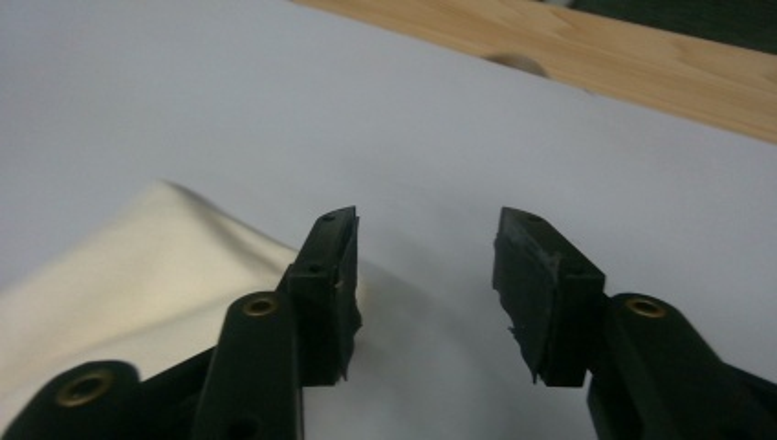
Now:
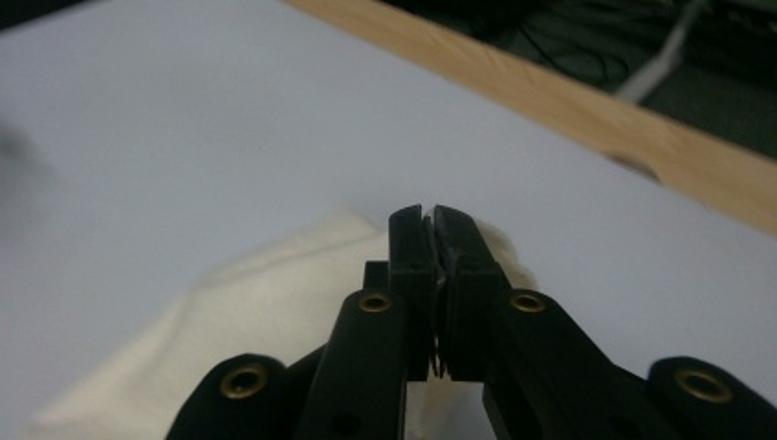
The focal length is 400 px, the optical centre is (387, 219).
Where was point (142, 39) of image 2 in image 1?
out of view
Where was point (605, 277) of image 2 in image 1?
[478, 194]
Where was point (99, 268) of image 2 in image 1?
out of view
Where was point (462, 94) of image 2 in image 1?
[316, 17]
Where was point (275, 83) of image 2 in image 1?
[96, 45]
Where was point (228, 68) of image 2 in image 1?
[37, 37]
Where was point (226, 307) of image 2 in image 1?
[26, 324]
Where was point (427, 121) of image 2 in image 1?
[274, 56]
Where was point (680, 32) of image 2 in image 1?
out of view
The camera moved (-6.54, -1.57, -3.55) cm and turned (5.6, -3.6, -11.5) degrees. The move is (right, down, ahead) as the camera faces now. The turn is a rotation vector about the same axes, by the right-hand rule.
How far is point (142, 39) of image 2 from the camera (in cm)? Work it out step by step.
In image 1: out of view, so can't triangulate
Depth: about 39.2 cm
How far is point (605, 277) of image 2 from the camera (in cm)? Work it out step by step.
In image 1: (478, 194)
Lens distortion: small
With the camera's turn undone = (478, 194) rotated by (-5.6, 3.6, 11.5) degrees = (504, 254)
Shift in x = 504 - 605 = -101 px
Pixels from centre = 504 - 387 = 117 px
Depth = (focal length * move right - pixels from centre * move ahead) / shift = (400 * (-6.54) - 117 * (-3.55)) / (-101) = (-2616 - (-415.35)) / (-101) = -2200.65 / (-101) = 21.8 cm
